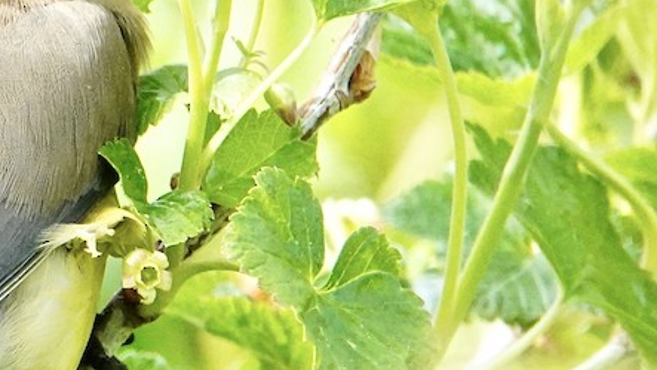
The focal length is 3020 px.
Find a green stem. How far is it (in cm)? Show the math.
Pixel: (518, 158)
Endpoints: (461, 303), (574, 8)
Size in the image = √((574 − 461)² + (303 − 8)²) = 316 px
Actual size ≈ 5.1 cm
Distance from the camera = focal length × actual size / size in the image = 3020 × 5.1 / 316 = 48.7 cm
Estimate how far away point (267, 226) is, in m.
0.46
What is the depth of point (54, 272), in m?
0.55
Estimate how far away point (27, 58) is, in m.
0.59
